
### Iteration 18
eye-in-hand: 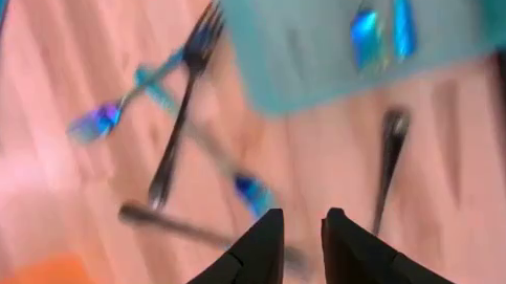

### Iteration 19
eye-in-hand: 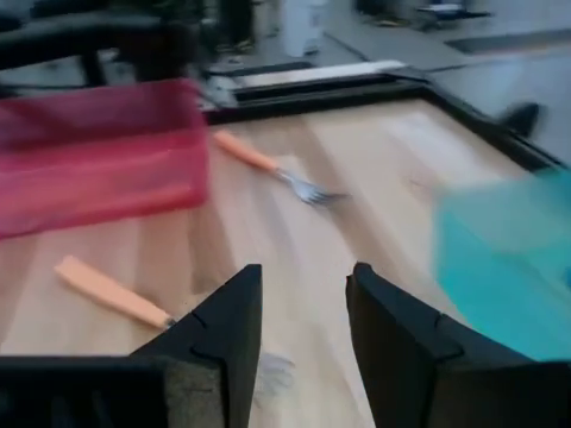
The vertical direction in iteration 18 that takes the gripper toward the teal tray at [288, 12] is up.
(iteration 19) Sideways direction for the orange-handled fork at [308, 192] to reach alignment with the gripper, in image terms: left.
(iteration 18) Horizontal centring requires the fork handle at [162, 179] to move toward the right.
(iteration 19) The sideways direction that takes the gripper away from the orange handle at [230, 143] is right.
